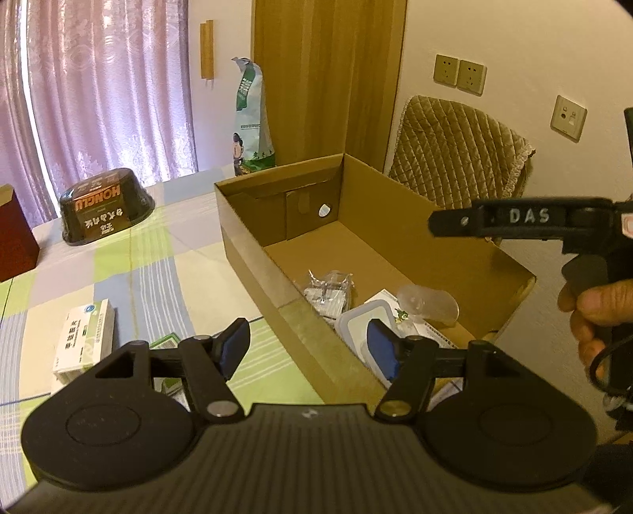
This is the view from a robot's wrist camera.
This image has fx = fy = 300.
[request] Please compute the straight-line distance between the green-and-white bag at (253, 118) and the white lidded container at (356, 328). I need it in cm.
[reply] 40.4 cm
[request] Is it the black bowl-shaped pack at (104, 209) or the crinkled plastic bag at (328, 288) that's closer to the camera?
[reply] The crinkled plastic bag
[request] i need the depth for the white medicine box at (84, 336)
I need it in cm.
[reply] 26.4 cm
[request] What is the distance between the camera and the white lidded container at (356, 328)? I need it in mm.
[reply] 290 mm
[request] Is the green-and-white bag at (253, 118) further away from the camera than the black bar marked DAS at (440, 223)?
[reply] Yes
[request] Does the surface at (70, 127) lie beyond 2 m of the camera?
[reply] No
